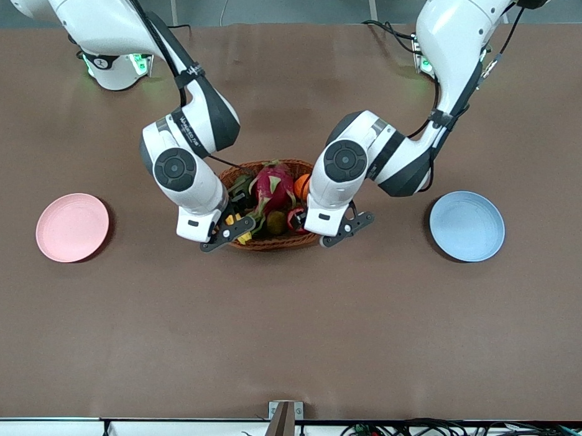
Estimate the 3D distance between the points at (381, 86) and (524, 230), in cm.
59.0
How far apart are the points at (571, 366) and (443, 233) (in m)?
0.424
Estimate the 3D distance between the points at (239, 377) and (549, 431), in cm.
72.6
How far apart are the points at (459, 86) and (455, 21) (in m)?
0.096
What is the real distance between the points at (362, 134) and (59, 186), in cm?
92.8
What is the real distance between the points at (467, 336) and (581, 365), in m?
0.265
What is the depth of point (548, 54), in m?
1.321
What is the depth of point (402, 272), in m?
1.075
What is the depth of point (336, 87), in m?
1.283
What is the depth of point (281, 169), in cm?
106.2
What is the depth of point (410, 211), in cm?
113.7
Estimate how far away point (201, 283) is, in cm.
107.8
